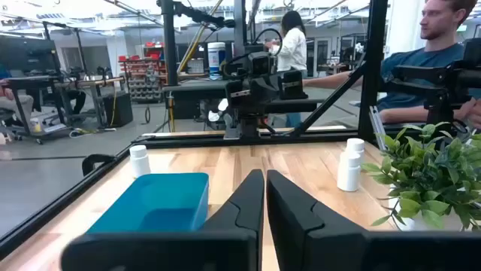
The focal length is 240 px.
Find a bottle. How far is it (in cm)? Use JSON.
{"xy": [349, 160], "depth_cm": 48.6}
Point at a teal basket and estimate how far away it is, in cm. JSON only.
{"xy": [162, 203], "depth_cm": 46.3}
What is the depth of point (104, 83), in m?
3.69
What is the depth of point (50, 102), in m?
3.64
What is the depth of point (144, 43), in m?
4.36
